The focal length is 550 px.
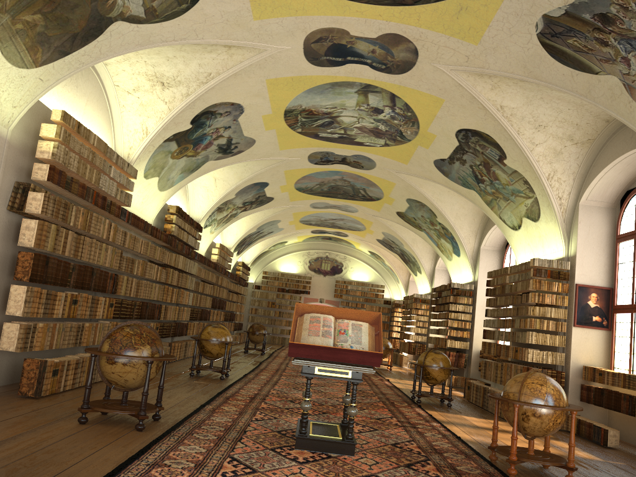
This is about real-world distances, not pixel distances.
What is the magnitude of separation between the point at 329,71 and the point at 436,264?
1757cm

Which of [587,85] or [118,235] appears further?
[118,235]

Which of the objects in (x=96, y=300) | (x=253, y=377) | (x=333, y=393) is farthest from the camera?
(x=253, y=377)

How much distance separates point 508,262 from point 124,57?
14.8m

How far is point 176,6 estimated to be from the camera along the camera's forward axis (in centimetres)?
934

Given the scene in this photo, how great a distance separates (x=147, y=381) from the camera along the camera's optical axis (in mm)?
7514

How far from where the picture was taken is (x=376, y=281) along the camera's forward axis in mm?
38594

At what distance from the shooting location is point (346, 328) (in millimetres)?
7565

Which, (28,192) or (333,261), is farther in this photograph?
(333,261)

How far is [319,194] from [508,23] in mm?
15925

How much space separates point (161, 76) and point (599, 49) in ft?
28.4

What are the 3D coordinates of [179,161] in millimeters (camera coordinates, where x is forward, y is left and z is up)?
(15486, 3886, 2467)

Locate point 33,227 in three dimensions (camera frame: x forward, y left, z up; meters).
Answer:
(9.08, 4.69, 0.36)

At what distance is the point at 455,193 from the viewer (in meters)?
19.5

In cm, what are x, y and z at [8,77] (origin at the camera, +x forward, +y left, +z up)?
(822, 462, 257)

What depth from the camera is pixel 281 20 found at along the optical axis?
10489 mm

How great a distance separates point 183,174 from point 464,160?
26.8ft

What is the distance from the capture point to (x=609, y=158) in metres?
11.9

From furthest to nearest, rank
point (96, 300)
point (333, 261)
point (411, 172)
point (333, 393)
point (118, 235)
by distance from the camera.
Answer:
point (333, 261) > point (411, 172) > point (333, 393) > point (118, 235) > point (96, 300)

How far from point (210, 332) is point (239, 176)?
25.1 feet

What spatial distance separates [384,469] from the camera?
22.3 ft

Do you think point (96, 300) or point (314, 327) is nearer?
point (314, 327)

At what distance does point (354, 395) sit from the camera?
7475 mm
